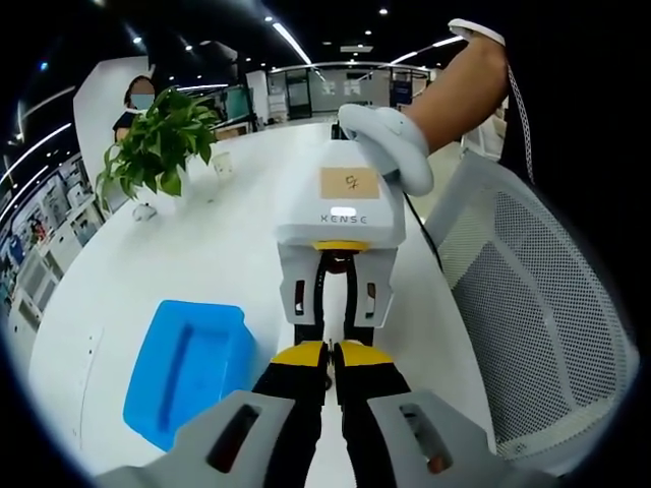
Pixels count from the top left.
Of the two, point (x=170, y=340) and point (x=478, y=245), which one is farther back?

point (x=478, y=245)

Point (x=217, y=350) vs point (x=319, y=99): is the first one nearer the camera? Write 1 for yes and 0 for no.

1

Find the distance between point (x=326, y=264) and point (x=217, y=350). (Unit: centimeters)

17.3

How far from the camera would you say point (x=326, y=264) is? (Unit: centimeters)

15.7

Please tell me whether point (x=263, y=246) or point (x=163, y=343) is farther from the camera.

point (x=263, y=246)

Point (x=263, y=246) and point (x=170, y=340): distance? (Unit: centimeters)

21.2

